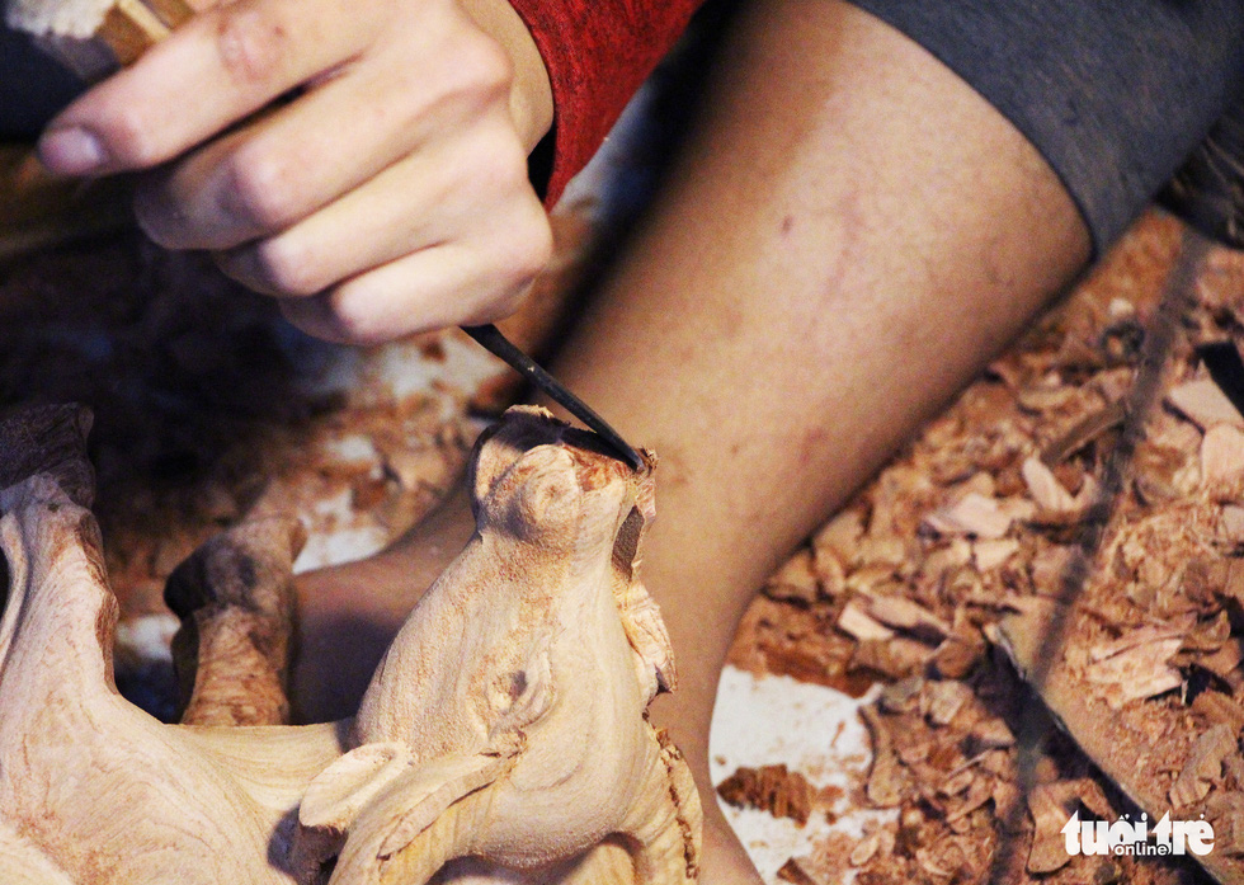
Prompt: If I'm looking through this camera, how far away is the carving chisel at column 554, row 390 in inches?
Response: 15.4

